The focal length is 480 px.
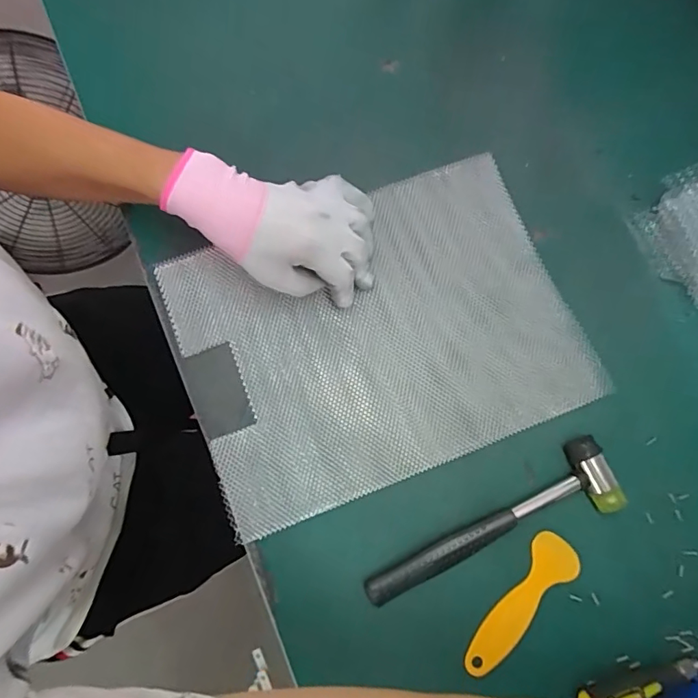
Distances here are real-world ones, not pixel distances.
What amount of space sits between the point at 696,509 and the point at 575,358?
6.40 inches

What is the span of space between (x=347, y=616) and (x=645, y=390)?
32.0 cm

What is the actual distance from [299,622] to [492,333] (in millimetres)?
282

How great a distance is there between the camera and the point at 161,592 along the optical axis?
52.3 centimetres

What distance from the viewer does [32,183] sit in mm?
371

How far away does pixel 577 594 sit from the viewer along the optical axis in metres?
0.388

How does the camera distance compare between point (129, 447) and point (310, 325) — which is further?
point (129, 447)

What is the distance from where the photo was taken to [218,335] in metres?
0.423

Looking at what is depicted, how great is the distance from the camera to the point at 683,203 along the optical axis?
419 mm

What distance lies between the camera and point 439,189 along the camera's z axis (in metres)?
0.445

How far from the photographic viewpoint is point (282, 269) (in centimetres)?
37.7

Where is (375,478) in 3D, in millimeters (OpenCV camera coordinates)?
(22, 107, 401)

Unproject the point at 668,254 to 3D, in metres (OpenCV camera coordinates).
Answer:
(0.292, -0.086, 0.434)

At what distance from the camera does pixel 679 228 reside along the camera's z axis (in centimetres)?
42.5

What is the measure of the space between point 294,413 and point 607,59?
1.596 ft

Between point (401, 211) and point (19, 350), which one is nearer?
point (19, 350)

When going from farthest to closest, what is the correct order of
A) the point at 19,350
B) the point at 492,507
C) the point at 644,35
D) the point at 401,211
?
1. the point at 644,35
2. the point at 401,211
3. the point at 492,507
4. the point at 19,350

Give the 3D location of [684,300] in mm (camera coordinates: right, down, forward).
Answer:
(305, -44, 433)

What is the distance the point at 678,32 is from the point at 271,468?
613 millimetres

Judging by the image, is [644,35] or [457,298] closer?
[457,298]

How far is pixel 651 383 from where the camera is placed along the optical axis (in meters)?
0.427

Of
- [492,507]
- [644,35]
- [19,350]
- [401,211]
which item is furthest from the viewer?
[644,35]

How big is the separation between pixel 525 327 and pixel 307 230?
206 mm
